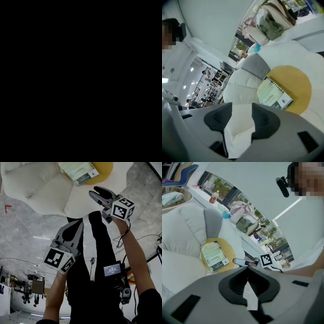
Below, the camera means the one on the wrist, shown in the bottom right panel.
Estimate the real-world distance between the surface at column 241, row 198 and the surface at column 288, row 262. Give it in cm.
Roughly 233.9 centimetres.
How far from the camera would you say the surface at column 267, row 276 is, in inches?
Its depth is about 2.5 inches.
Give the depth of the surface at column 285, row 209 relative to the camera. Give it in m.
Looks like 0.573 metres.
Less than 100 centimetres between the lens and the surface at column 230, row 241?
yes
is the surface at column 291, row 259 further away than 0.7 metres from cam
yes
